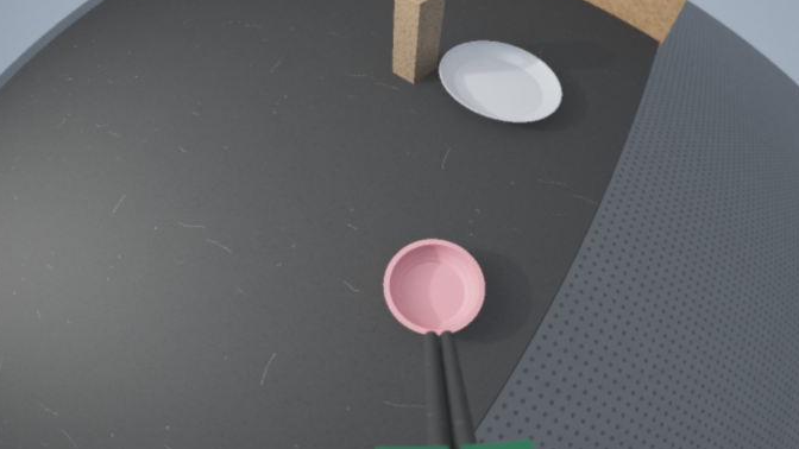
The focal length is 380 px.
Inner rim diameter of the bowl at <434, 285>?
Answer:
8 centimetres
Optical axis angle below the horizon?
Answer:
62°
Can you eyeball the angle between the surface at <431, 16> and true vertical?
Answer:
0°
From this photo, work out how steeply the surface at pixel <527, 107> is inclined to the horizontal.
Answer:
1°
